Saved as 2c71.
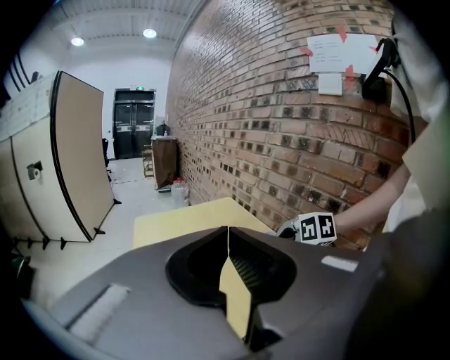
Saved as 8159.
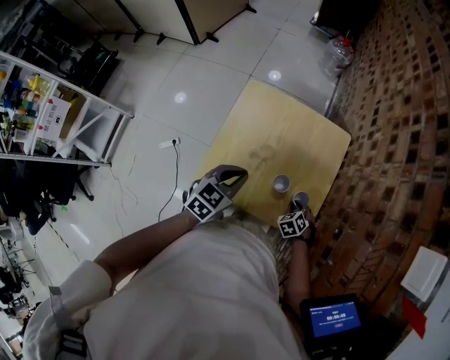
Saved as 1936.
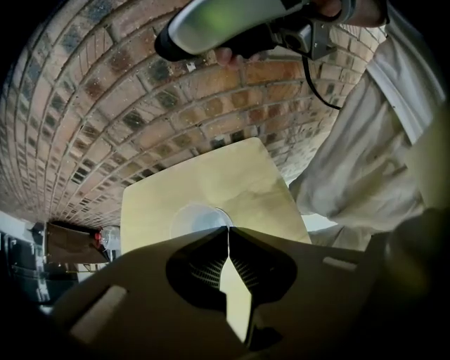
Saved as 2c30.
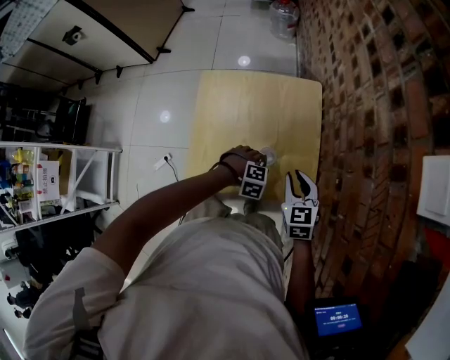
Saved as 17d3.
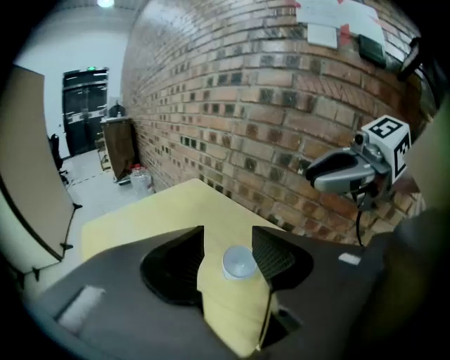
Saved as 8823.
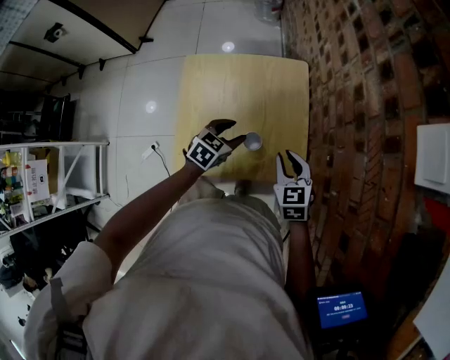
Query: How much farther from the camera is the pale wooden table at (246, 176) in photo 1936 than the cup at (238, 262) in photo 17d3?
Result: 8.6cm.
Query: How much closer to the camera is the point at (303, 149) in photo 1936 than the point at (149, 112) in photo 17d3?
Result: 24.8cm.
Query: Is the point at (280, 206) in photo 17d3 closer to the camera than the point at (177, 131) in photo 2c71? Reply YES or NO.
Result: YES.
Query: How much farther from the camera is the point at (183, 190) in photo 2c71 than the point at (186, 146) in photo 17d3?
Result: 91.8cm.
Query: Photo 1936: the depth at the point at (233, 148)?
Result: About 34.0cm.
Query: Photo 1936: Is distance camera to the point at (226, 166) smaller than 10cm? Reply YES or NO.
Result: NO.
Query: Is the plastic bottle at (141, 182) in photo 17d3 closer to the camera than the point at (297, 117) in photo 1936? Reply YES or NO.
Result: NO.
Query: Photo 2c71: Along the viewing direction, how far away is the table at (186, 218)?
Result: About 51.1cm.
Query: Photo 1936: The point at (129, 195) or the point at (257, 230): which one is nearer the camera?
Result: The point at (257, 230).
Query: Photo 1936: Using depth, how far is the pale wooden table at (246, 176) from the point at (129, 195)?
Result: About 46.8cm.
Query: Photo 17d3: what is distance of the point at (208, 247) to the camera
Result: About 28.9cm.
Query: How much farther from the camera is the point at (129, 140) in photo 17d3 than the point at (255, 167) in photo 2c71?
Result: 66.9cm.
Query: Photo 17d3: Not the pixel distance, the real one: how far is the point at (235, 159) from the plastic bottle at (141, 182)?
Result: About 130.4cm.
